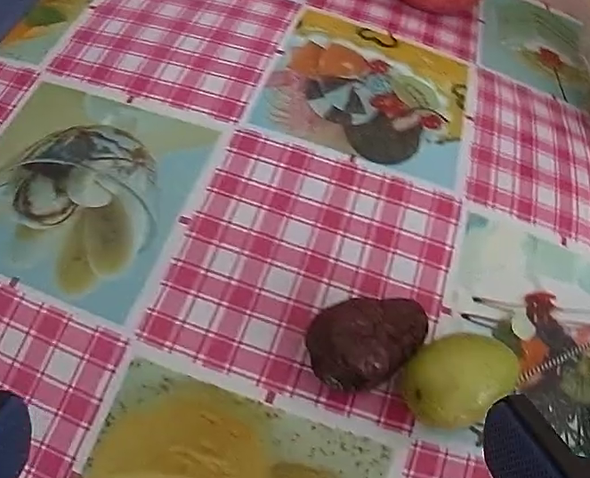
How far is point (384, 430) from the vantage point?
0.672ft

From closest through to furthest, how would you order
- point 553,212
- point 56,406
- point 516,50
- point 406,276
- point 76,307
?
point 56,406 → point 76,307 → point 406,276 → point 553,212 → point 516,50

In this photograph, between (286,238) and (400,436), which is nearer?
(400,436)

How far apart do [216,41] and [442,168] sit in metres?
0.14

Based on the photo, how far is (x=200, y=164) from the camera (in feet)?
0.84

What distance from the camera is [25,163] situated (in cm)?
24.2

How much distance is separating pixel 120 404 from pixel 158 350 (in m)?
0.03

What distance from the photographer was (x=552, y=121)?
310 millimetres

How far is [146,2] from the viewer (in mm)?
309

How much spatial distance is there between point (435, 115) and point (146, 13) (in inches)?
7.13

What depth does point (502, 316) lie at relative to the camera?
0.778 feet

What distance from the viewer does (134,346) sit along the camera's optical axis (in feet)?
0.68

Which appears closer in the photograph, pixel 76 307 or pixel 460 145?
pixel 76 307

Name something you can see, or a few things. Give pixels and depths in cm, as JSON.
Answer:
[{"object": "dark avocado", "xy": [366, 343], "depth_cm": 19.1}, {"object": "checked tablecloth", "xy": [315, 214], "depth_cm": 25.0}, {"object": "green fruit", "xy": [462, 378], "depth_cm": 18.5}]

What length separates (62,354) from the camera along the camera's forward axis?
0.20m

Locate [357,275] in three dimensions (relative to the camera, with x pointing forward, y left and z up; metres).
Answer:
(0.238, -0.027, -0.016)

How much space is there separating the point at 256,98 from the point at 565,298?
187mm

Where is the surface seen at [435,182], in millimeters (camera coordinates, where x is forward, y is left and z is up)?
(266, -70, 28)
